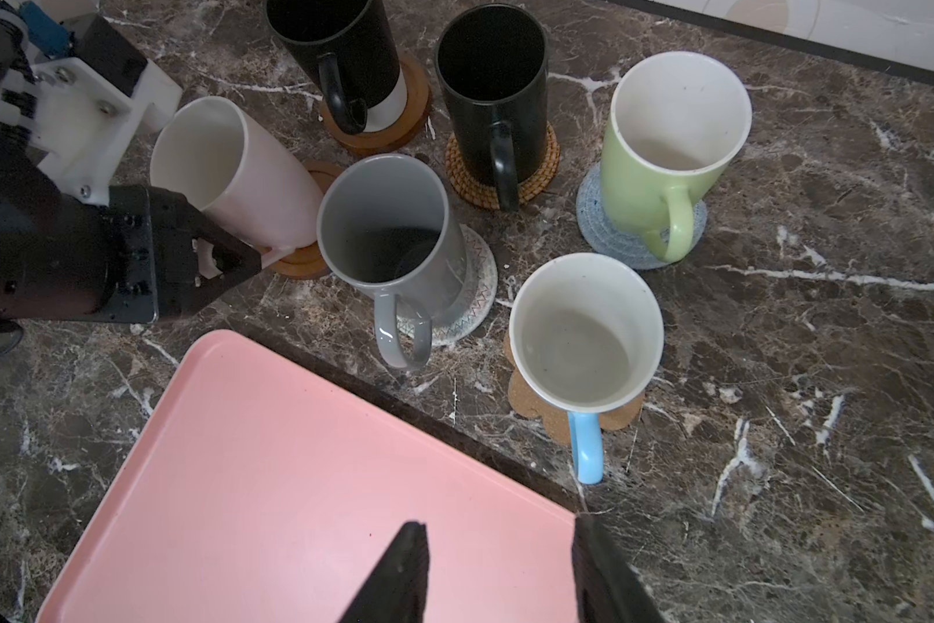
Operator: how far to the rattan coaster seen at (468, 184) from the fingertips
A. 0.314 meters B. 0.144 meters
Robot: A
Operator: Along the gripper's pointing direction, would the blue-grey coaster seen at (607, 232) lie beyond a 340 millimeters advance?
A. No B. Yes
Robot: A
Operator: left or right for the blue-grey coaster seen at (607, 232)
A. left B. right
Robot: B
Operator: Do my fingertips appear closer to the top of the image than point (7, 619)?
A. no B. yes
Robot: B
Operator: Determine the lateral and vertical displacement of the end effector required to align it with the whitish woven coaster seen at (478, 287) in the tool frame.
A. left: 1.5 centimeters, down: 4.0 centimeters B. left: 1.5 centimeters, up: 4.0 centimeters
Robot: A
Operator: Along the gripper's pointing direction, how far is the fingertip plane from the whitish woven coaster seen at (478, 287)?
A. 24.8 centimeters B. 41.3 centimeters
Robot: A
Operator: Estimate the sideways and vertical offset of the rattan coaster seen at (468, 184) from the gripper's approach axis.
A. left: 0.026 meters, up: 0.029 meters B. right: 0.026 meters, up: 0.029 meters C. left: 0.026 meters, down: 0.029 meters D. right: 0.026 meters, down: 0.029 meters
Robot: A
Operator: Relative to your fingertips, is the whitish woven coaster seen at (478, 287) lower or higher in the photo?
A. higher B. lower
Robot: A
